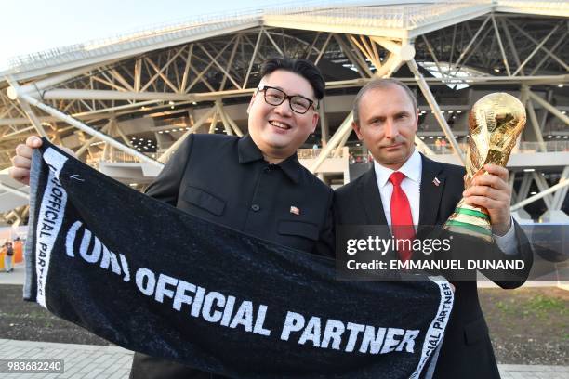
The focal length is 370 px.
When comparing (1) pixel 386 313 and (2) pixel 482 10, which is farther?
(2) pixel 482 10

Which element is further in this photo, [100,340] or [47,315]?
[47,315]

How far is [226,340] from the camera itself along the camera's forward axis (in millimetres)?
2002

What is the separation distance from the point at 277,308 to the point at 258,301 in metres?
0.11

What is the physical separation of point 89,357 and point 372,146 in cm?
587

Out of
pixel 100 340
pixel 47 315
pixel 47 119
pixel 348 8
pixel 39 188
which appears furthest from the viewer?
pixel 47 119

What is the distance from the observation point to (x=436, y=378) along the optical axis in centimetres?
206

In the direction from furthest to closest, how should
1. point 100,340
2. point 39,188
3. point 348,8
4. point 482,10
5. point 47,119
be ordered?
point 47,119
point 348,8
point 482,10
point 100,340
point 39,188

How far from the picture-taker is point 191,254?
200 centimetres

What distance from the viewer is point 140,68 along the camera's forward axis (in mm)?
26750

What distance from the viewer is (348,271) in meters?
2.07

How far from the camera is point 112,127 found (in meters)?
37.7

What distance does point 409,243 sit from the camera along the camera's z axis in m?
2.01

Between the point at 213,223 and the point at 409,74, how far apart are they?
1537 inches

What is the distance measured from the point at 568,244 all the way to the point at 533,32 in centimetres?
2473

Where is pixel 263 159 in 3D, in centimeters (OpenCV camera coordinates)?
(-13, -19, 238)

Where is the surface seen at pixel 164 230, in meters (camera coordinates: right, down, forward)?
(-0.65, 0.22, 2.00)

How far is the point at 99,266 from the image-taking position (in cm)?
198

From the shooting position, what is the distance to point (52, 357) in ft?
18.8

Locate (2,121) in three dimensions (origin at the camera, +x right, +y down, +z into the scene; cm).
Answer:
(-2309, -559, 3053)

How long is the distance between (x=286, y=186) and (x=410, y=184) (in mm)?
733

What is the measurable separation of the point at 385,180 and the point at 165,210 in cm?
125

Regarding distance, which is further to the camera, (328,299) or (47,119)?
(47,119)
